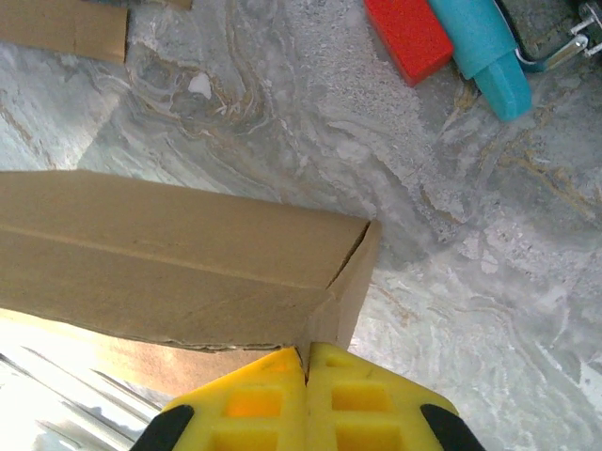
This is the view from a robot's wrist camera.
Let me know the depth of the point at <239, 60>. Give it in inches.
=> Approximately 11.1in
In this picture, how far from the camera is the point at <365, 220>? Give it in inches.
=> Approximately 10.5in
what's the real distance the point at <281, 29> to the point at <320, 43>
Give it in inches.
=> Approximately 1.3in
